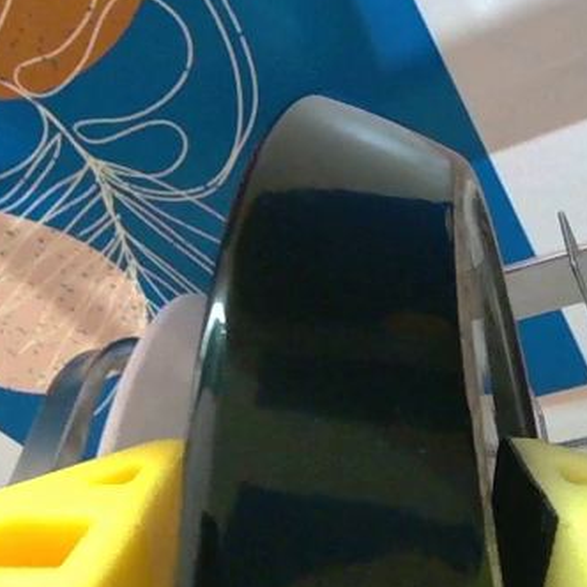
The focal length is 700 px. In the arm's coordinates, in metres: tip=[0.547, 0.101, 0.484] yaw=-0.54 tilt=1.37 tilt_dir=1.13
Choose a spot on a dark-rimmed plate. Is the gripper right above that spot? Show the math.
Dark-rimmed plate: pixel (343, 335)
Where the gripper would land: (349, 474)
Error right in the image ≈ 0.011 m
Error up in the image ≈ 0.002 m
Image right, in the arm's axes = (cos(yaw), sin(yaw)) = (cos(-0.54), sin(-0.54)) = (0.858, -0.514)
Image up, in the arm's axes = (-sin(yaw), cos(yaw)) = (0.514, 0.858)
Move = error right * image right + error up * image up = 0.011 * (0.858, -0.514) + 0.002 * (0.514, 0.858) = (0.010, -0.004) m
Goal = tip + move = (0.547, 0.101) + (0.010, -0.004) = (0.557, 0.097) m
Distance to move = sqrt(0.010^2 + (-0.004)^2) = 0.011 m
Lined up (within 0.02 m)? 0.011 < 0.02, so yes
